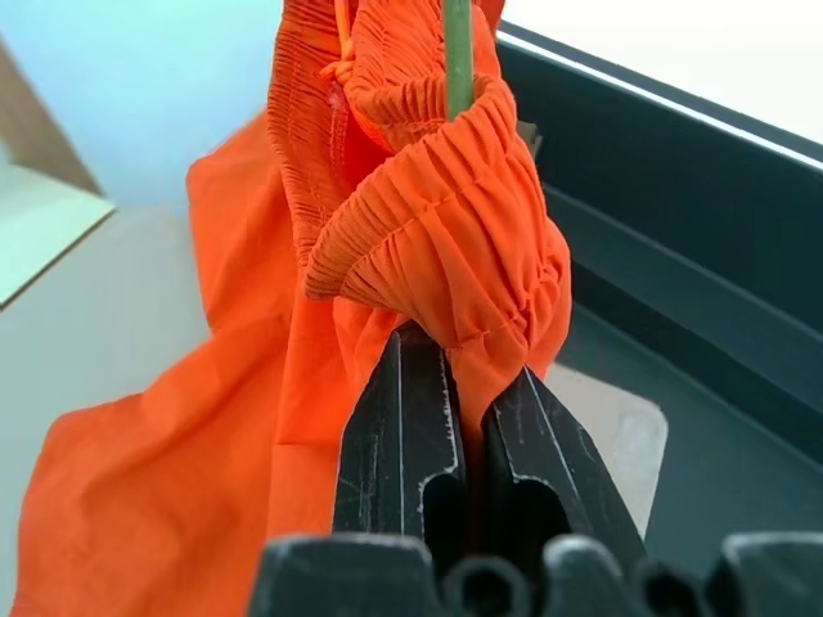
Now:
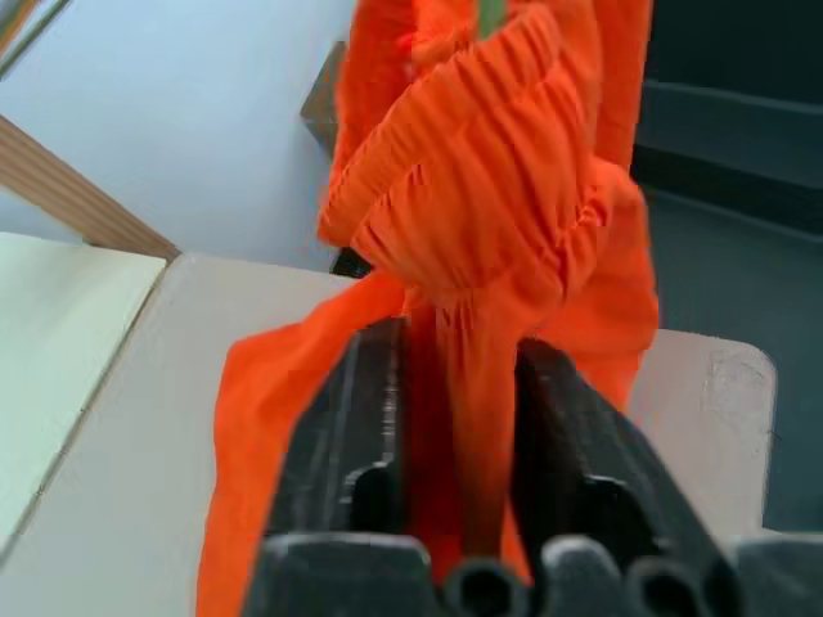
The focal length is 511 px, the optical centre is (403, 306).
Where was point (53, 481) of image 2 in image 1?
out of view
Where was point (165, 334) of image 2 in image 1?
[87, 288]
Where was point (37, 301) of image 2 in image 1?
out of view
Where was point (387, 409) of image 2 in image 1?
on the gripper
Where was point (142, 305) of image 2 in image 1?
[66, 253]
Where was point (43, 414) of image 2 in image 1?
out of view
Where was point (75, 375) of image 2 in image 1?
out of view
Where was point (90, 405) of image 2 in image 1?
out of view
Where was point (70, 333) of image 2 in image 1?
out of view
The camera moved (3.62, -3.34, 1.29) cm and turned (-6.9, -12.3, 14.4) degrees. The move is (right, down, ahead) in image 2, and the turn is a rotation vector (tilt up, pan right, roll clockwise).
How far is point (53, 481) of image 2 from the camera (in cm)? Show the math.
In image 1: out of view, so can't triangulate
Estimated depth: about 35.6 cm
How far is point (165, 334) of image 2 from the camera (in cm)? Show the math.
In image 1: (87, 288)
Lens distortion: small
With the camera's turn undone = (87, 288) rotated by (6.9, 12.3, -14.4) degrees = (219, 290)
Shift in x = 219 - 165 = 54 px
Pixels from centre = 219 - 403 = -184 px
Depth = (focal length * move right - pixels from centre * move ahead) / shift = (511 * 3.62 - (-184) * 1.29) / 54 = (1849.82 - (-237.36)) / 54 = 2087.18 / 54 = 38.7 cm
